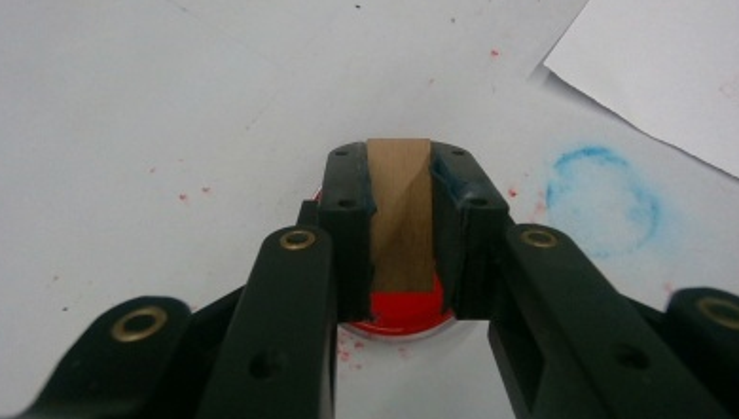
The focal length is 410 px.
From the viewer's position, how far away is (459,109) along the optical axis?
194 millimetres

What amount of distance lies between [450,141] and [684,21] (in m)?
0.125

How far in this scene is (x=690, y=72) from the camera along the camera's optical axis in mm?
182

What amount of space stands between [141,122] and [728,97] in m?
0.282

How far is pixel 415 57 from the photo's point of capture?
20.5 cm

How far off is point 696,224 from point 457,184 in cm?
14.1

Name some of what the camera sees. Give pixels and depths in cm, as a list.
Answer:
- wooden stamp (400, 213): 10.0 cm

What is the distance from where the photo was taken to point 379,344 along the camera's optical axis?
6.75 inches

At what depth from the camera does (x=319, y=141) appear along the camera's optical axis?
200 millimetres

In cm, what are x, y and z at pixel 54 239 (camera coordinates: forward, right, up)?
(20.6, -15.7, -1.5)

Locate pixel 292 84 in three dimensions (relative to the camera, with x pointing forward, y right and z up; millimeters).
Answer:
(211, -39, 64)

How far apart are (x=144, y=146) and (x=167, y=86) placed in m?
0.036

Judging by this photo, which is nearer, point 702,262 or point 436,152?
point 436,152

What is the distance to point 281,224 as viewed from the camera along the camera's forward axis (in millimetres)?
191

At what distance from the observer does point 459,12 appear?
20.8 centimetres

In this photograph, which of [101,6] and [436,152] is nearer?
[436,152]

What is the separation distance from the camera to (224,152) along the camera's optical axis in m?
0.206

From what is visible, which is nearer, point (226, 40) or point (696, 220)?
point (696, 220)
